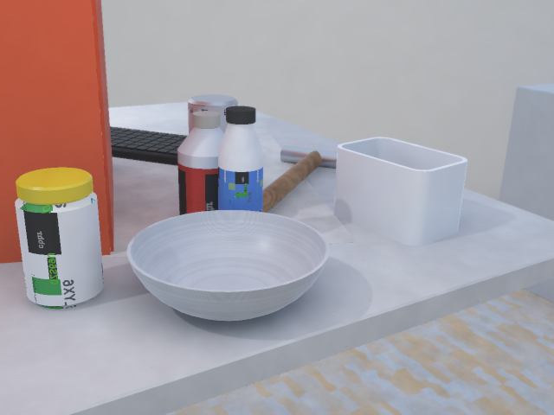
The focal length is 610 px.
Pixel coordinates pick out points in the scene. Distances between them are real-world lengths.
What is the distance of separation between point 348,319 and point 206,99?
0.40 metres

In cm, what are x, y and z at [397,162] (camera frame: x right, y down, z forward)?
(15.3, -5.7, 77.7)

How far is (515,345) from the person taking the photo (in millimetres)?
1892

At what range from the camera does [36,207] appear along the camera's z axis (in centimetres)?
49.7

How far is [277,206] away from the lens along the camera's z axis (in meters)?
0.79

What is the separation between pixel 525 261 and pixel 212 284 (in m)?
0.33

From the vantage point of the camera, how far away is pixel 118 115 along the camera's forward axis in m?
1.28

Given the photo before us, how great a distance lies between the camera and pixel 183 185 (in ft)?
2.23

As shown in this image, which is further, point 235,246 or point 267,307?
point 235,246

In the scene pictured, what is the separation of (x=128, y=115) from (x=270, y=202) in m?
0.64

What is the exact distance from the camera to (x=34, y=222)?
19.62 inches

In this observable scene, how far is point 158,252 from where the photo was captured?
57.4 centimetres

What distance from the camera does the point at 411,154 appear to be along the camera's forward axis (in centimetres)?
75.7

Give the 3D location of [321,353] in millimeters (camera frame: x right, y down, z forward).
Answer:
(37, 122, 514)

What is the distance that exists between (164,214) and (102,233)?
129mm

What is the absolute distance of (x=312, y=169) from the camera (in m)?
0.91

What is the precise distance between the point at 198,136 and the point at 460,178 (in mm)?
296

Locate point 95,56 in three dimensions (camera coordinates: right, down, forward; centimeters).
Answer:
(-16.7, -13.9, 56.9)

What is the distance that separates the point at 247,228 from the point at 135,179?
316 millimetres
